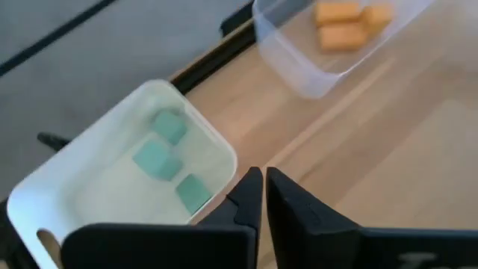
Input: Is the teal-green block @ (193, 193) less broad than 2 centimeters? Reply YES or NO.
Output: NO
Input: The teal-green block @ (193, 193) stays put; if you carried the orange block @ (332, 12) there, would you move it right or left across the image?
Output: left
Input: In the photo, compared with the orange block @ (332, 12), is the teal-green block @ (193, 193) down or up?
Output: down
